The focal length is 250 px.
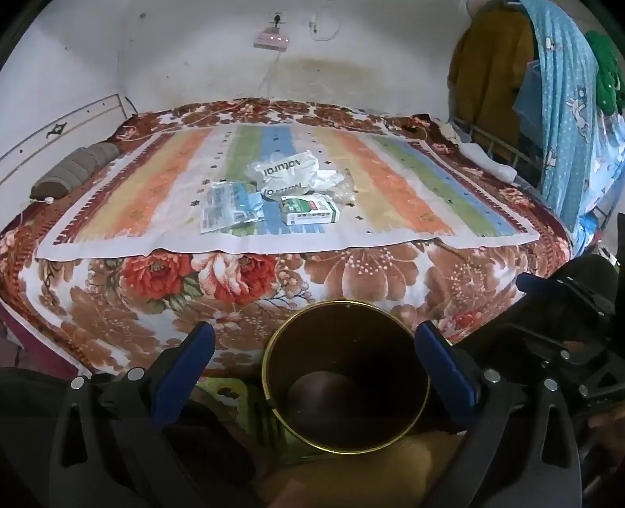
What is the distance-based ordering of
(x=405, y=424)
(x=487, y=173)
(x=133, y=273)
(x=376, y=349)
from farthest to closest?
(x=487, y=173) > (x=376, y=349) > (x=133, y=273) > (x=405, y=424)

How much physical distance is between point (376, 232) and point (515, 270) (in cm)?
40.3

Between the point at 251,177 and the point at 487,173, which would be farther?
the point at 487,173

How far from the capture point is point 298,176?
48.0 centimetres

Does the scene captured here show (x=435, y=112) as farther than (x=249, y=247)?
Yes

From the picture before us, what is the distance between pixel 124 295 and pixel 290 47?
1.399 metres

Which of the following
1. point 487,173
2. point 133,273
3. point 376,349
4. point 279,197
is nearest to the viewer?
point 133,273

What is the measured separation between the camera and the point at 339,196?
520mm

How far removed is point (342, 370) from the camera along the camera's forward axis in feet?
1.743

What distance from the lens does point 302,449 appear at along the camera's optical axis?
0.469m

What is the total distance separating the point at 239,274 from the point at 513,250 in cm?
66.2

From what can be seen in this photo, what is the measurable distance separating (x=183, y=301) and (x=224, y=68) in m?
1.338

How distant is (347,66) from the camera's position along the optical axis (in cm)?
110.0

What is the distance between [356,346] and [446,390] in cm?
41.3

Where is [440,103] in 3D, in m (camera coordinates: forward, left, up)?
(1.254, -0.855, 1.016)

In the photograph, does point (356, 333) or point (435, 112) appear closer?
point (356, 333)

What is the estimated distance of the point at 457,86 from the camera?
107.6cm

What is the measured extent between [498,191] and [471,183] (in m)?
0.131

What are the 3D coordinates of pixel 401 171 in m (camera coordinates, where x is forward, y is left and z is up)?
(0.762, -0.301, 0.282)

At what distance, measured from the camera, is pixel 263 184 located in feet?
1.650

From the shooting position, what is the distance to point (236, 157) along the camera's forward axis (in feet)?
2.267

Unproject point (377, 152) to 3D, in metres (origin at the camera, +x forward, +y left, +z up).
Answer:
(0.890, -0.256, 0.405)

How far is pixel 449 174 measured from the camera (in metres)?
0.854
